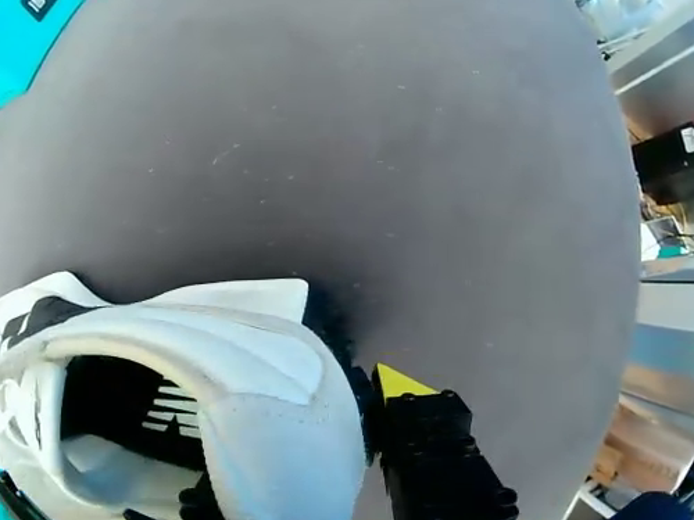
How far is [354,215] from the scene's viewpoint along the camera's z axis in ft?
0.479

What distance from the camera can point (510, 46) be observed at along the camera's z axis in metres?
0.160

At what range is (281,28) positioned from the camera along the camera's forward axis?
0.147 meters

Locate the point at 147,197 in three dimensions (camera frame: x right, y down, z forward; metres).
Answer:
(-0.114, -0.035, 0.138)

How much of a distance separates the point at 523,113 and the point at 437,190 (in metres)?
0.097

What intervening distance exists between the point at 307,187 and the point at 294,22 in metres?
0.124

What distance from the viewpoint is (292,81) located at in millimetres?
146

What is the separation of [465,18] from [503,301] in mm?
214

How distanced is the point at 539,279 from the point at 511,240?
3.3 cm

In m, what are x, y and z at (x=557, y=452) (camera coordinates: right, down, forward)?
(0.170, 0.159, 0.153)

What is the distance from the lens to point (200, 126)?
0.141 meters

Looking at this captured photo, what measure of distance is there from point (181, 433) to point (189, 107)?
0.172m

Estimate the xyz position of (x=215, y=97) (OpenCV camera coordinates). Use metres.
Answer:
(-0.078, -0.096, 0.142)

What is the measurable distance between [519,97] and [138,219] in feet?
0.852

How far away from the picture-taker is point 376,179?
0.147m

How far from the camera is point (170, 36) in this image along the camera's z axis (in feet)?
0.463

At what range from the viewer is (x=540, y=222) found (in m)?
0.155

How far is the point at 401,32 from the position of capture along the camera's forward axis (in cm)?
15.3
